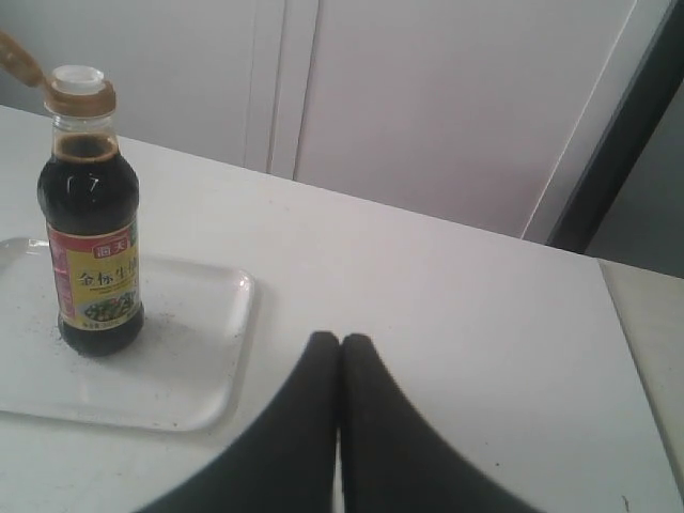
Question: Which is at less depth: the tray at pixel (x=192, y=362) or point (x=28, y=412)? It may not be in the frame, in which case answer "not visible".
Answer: Point (x=28, y=412) is closer.

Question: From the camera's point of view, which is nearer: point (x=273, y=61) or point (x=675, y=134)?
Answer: The nearer one is point (x=675, y=134).

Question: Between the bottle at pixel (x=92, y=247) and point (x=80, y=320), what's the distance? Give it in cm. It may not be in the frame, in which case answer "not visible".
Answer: About 7.5 cm.

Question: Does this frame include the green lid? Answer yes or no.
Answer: No

